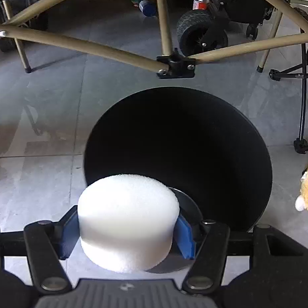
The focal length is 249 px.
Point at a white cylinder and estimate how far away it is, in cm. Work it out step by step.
Location: (128, 221)
Endpoints: (79, 223), (175, 223)
Size in the image = 175 - 79 = 96 px
Physical size ≈ 4.8 cm
Depth = focal length × physical size / size in the image = 249 × 4.8 / 96 = 12.5 cm
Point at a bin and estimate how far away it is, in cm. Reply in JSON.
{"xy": [179, 157], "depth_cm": 42.3}
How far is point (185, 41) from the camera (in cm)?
71.9
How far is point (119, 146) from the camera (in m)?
0.346
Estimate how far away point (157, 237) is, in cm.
11.3
